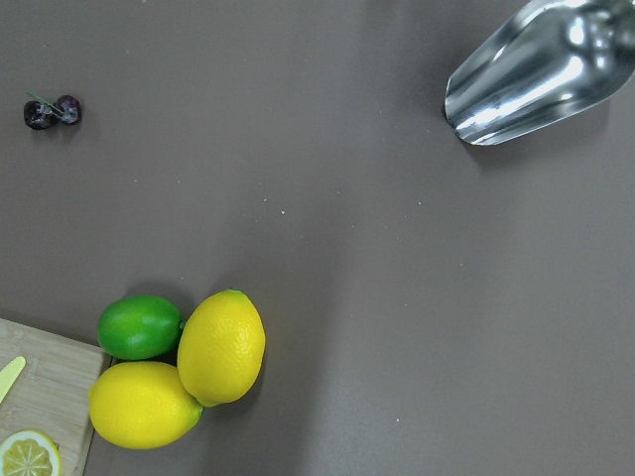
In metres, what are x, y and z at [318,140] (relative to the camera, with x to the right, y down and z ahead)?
(0.000, -0.085, 0.406)

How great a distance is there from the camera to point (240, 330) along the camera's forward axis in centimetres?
35.1

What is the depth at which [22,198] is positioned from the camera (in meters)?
0.437

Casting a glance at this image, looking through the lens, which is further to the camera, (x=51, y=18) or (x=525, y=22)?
(x=51, y=18)

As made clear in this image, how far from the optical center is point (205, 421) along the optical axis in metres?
0.399

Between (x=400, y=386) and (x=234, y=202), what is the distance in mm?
213

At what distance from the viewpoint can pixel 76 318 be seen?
42.1 cm

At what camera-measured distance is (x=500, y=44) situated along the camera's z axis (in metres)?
0.371

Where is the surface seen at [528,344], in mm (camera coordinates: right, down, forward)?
(170, 88, 373)

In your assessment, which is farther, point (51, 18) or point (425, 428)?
point (51, 18)

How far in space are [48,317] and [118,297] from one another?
7.1 cm

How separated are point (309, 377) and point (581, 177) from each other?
0.926ft

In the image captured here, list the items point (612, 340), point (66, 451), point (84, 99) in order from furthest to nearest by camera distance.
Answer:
point (84, 99)
point (66, 451)
point (612, 340)

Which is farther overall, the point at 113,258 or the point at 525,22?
the point at 113,258

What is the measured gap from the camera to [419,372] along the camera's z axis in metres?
0.381

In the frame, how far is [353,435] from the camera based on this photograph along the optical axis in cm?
38.4

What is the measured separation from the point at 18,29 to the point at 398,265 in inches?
17.20

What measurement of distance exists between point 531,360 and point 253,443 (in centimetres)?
24.2

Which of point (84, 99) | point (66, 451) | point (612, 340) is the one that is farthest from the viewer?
point (84, 99)

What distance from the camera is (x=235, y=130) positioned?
416 mm

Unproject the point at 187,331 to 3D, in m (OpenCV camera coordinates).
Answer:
(-0.103, 0.074, 0.359)

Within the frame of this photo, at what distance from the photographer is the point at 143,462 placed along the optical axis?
402mm

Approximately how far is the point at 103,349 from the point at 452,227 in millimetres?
308
